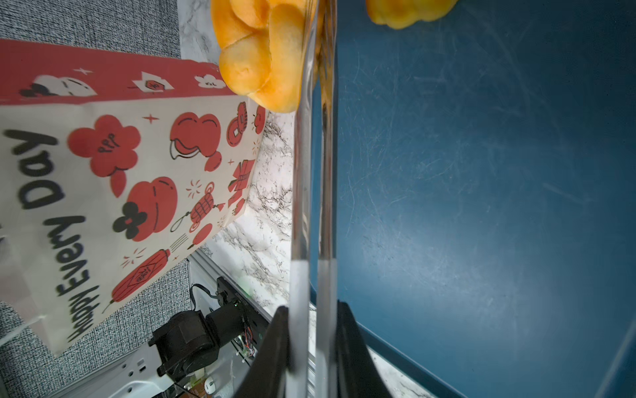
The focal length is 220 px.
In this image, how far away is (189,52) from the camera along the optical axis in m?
0.478

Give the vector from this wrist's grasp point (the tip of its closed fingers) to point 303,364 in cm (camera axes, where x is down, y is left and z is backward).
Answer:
(0.3, 0.3, 2.0)

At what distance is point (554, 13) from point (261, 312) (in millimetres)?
489

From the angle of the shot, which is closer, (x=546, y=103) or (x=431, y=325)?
(x=546, y=103)

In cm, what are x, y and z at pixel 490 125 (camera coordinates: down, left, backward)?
(-4.5, -12.8, -15.7)

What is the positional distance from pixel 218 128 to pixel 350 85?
144 millimetres

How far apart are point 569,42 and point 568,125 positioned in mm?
44

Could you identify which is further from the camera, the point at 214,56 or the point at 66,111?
the point at 214,56

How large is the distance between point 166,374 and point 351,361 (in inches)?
16.39

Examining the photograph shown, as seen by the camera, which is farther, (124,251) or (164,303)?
(164,303)

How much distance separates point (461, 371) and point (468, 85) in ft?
0.727

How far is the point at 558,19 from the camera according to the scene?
129 millimetres

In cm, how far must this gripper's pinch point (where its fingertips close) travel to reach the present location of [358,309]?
19.1

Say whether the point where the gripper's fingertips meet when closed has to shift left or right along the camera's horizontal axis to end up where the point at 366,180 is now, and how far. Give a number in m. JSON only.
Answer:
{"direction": "right", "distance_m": 0.058}

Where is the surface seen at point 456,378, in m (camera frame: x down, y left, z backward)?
(0.153, -0.131, -0.197)

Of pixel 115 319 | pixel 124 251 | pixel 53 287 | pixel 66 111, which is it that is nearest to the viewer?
pixel 66 111

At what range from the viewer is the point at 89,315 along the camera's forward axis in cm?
19.3

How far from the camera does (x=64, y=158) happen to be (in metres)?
0.133

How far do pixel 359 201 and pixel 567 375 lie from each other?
18.3 cm

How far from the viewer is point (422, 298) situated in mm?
208

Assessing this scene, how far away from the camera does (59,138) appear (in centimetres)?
12.9

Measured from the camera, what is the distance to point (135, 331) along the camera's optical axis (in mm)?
623

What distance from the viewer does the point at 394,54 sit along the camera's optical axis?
0.193m

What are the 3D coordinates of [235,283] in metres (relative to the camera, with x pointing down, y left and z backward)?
(0.184, 0.165, -0.490)

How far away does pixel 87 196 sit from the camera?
15.0 centimetres

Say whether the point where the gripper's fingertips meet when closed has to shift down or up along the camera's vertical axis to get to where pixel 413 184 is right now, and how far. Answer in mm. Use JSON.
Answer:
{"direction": "up", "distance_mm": 58}

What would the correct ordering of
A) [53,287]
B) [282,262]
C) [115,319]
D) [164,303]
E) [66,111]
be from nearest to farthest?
[66,111]
[53,287]
[282,262]
[115,319]
[164,303]
